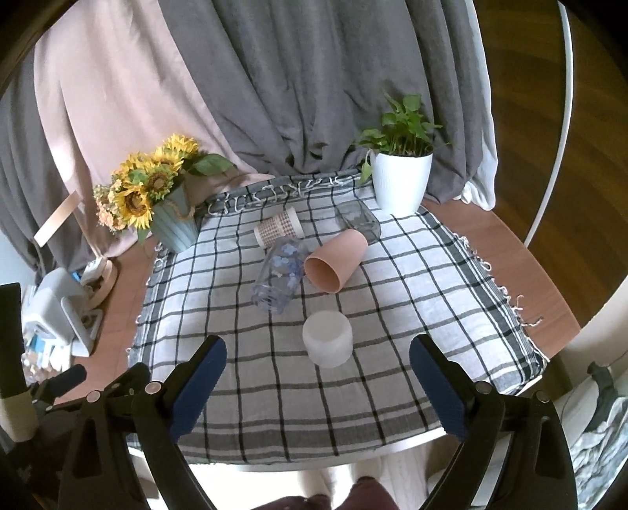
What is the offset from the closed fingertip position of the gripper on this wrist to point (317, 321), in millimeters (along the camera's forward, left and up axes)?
(173, 0, -29)

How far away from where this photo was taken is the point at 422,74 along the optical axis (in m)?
0.36

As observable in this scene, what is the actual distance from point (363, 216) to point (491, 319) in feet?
1.01

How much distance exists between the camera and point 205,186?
0.59m

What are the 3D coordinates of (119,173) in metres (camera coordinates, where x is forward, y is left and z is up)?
(0.356, 0.419, 0.203)

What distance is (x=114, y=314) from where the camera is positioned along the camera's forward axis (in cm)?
44.1

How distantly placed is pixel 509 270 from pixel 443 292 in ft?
0.61

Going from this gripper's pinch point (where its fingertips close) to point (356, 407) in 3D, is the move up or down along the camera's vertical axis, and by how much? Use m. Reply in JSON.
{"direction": "down", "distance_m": 0.144}

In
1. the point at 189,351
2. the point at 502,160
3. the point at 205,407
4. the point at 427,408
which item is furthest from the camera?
the point at 502,160

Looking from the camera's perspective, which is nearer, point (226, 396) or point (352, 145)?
point (226, 396)

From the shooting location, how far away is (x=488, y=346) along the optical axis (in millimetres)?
292

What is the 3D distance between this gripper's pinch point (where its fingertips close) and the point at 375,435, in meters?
0.22

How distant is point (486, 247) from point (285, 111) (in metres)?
0.56

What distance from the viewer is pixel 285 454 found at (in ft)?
0.79

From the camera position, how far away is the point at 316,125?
0.49 metres

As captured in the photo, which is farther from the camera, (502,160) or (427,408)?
(502,160)

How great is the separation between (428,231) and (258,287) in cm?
37.0

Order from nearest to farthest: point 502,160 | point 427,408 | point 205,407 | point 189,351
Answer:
1. point 427,408
2. point 205,407
3. point 189,351
4. point 502,160

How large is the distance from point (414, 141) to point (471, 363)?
43.3cm

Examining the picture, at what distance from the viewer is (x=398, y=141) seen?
1.461ft

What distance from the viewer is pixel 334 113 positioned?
463mm

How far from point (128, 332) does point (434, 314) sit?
0.61 m

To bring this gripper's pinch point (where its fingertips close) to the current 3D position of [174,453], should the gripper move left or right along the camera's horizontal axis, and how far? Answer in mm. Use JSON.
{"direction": "left", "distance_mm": 39}

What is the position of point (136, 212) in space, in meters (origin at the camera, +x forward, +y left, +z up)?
(0.375, 0.362, 0.114)

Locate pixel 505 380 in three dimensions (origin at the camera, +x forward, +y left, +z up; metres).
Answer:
(0.248, -0.280, -0.165)

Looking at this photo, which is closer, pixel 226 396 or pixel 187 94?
pixel 226 396

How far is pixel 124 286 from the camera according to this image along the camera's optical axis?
0.50 m
